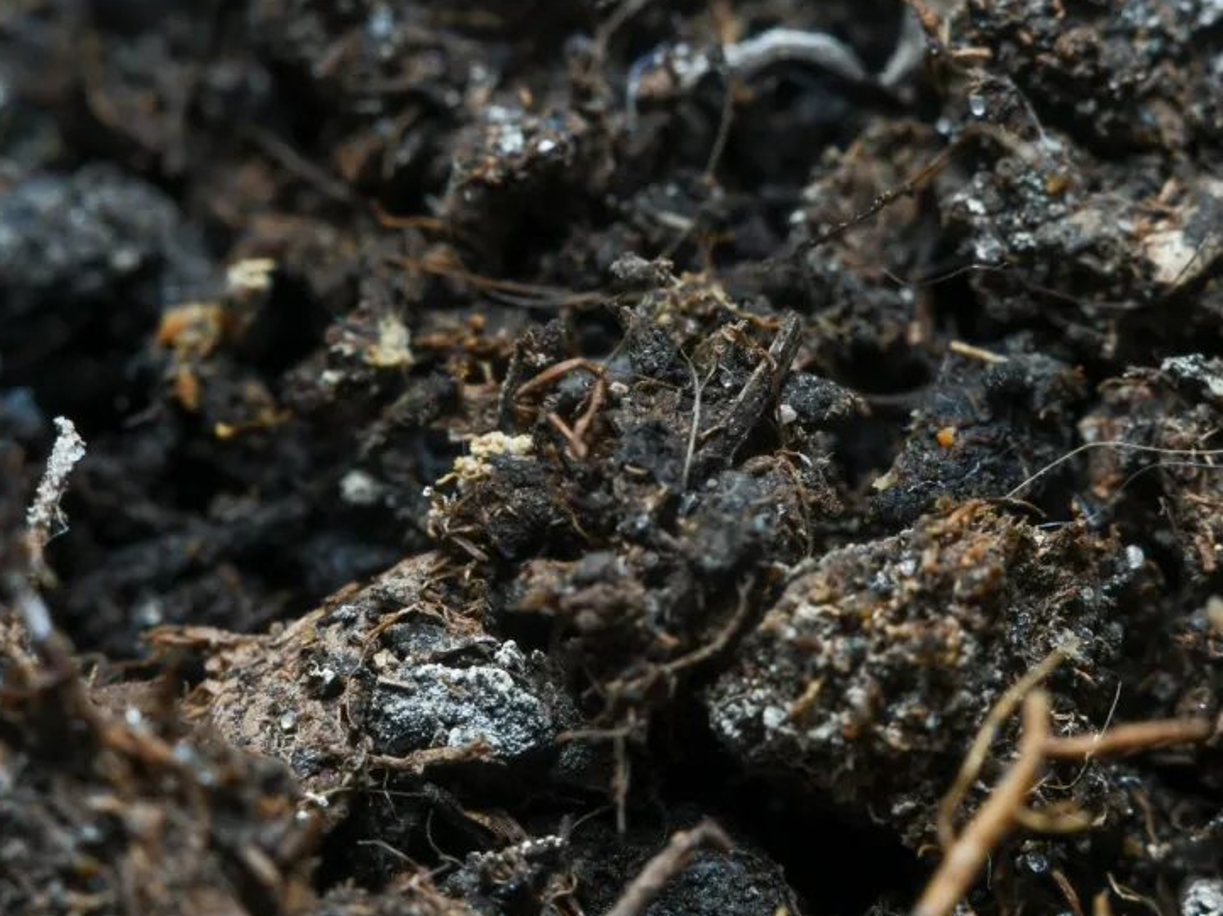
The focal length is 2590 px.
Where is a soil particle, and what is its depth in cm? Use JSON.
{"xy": [910, 657], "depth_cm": 9.7}
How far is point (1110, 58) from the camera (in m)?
0.11
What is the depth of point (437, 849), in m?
0.10
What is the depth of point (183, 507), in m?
0.12
